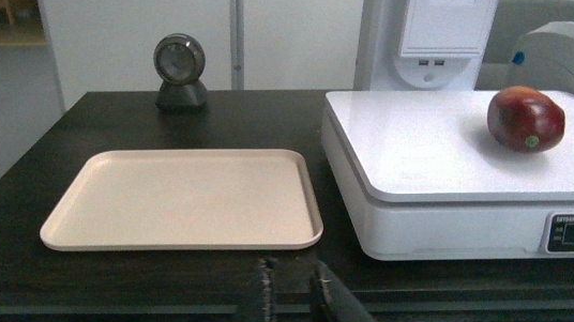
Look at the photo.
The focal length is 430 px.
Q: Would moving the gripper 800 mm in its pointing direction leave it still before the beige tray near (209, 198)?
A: No.
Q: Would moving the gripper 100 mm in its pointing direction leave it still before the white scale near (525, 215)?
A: Yes.
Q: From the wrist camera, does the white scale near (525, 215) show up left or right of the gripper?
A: Right.
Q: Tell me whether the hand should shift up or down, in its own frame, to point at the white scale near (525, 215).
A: Down.
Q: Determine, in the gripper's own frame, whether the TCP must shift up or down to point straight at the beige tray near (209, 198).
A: Down.
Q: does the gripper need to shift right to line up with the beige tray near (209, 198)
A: No.
